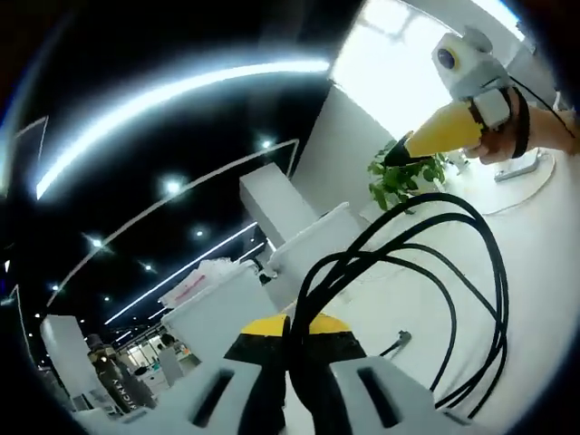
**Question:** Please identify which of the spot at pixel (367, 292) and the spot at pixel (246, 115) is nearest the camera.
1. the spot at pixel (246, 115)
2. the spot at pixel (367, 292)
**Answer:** 2

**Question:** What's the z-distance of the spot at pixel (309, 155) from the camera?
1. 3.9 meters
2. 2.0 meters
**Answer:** 1

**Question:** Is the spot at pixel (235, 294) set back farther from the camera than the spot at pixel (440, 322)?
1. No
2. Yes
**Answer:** 2

